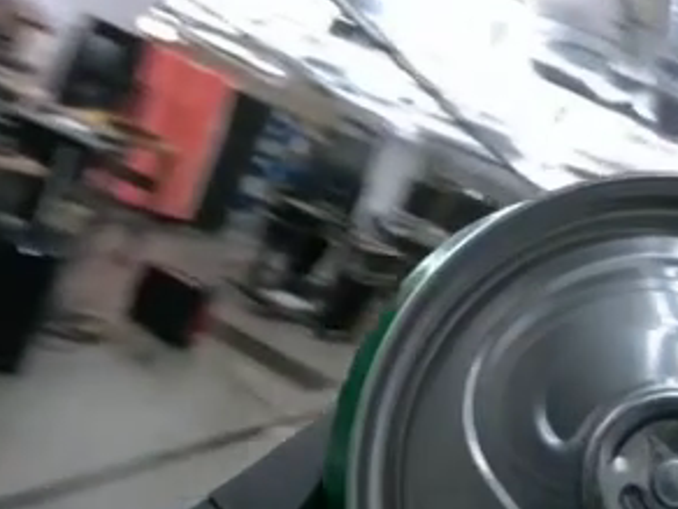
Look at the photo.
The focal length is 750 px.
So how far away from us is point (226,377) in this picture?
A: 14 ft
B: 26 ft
A

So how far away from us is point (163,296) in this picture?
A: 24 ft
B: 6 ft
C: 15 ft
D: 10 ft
C

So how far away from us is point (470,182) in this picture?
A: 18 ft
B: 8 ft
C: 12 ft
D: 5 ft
A

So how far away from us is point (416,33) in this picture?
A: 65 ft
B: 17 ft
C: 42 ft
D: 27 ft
B

